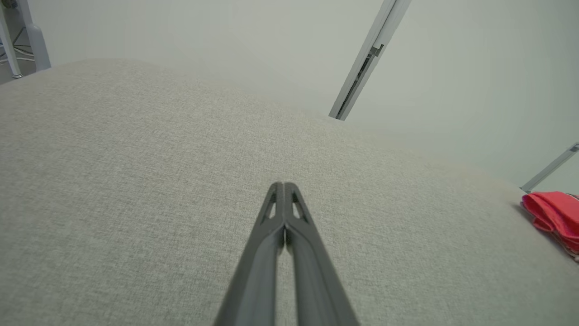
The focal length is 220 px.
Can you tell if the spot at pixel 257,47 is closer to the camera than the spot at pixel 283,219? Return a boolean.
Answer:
False
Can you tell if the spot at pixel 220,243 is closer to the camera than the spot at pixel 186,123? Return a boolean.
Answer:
True
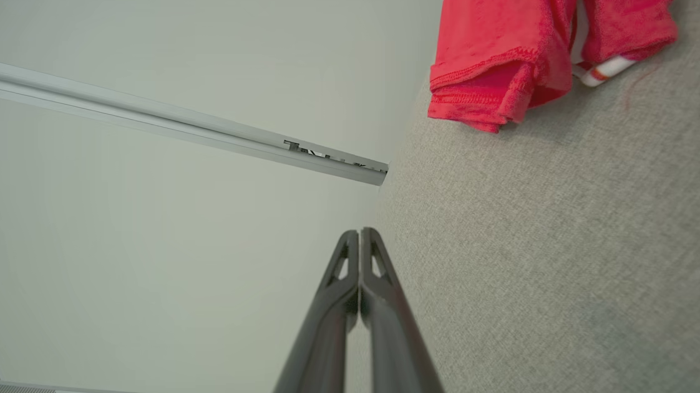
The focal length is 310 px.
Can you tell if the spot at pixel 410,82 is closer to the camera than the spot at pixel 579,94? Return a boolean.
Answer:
False
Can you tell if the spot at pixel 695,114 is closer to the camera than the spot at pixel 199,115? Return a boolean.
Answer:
True
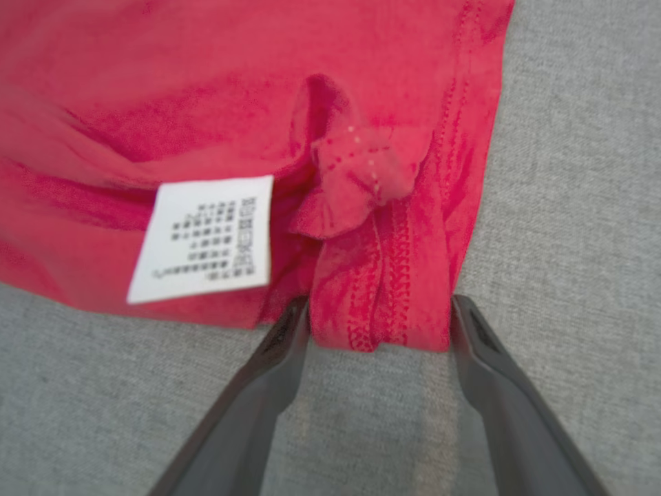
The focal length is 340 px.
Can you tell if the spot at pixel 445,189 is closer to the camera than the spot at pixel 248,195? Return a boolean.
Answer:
False
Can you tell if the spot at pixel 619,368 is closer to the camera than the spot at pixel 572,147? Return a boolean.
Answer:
True
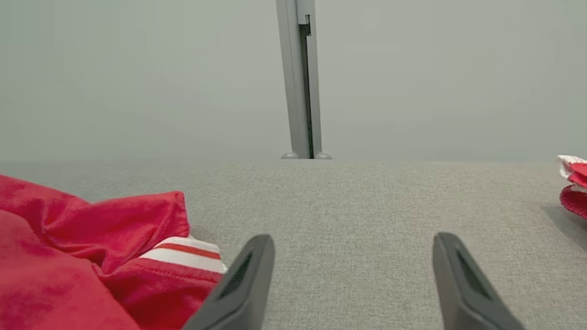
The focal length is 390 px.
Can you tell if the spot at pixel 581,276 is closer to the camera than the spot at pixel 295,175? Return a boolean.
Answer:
True
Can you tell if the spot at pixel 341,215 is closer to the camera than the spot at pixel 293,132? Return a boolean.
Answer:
True
